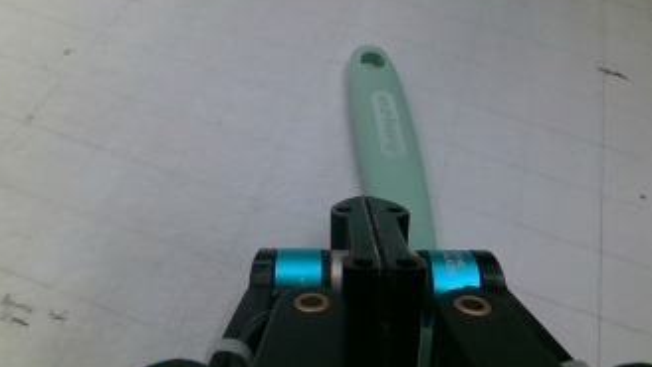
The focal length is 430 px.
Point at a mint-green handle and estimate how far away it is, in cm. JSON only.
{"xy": [385, 131], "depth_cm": 12.5}
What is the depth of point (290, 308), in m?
0.062
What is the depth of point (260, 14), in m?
0.153
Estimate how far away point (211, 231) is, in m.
0.113
